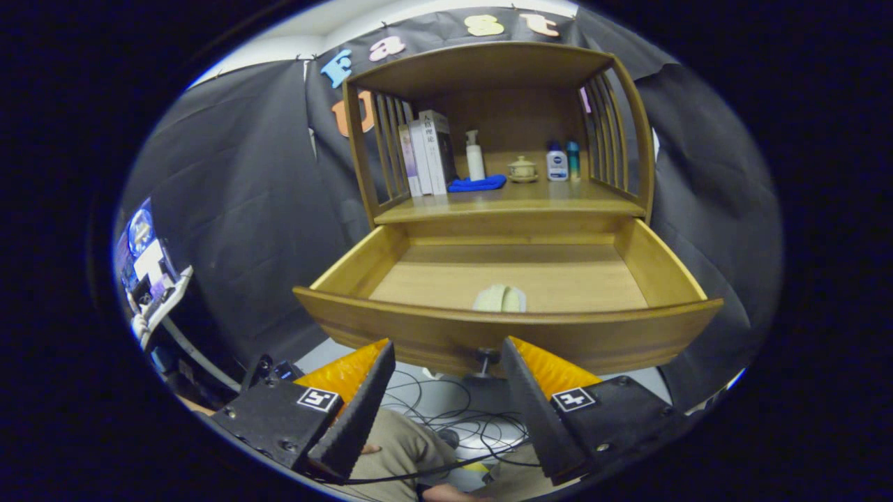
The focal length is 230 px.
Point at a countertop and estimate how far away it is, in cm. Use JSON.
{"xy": [516, 199], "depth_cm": 45.4}
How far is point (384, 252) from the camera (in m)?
0.466
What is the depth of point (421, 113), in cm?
47.6
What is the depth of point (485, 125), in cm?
58.9
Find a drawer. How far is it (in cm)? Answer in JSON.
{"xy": [509, 328], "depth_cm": 17.7}
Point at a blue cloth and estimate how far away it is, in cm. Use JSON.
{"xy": [478, 184], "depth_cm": 58.2}
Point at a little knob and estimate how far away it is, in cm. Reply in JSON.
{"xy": [486, 359], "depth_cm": 20.2}
